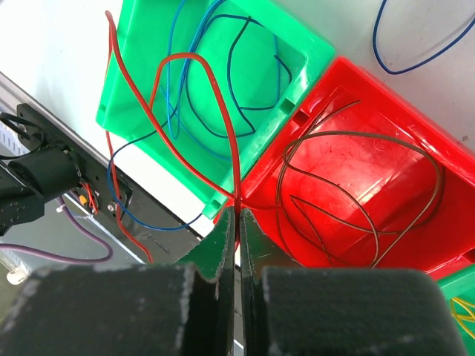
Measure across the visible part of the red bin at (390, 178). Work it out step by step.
Real span ≈ 12.2 cm
Edge pixels: (282, 128), (464, 266)
Apparent span = sqrt((464 - 282)^2 + (266 - 128)^2) = 228 px
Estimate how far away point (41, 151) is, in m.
0.36
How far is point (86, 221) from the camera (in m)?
0.45
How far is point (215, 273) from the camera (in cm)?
6.8
